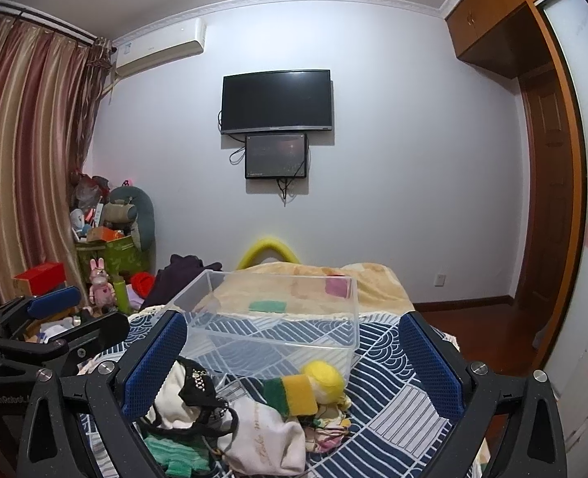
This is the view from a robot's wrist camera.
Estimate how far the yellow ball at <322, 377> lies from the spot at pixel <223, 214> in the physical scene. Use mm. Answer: 1605 mm
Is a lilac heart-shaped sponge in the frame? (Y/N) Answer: N
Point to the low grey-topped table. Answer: I can't tell, because I don't see any low grey-topped table.
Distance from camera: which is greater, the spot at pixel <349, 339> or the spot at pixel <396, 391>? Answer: the spot at pixel <349, 339>
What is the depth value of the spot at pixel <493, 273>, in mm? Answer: 1651 mm
